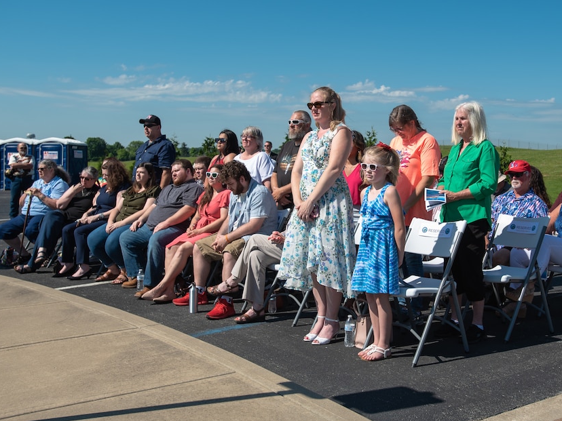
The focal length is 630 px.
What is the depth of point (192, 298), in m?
6.49
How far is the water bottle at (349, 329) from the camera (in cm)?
527.3
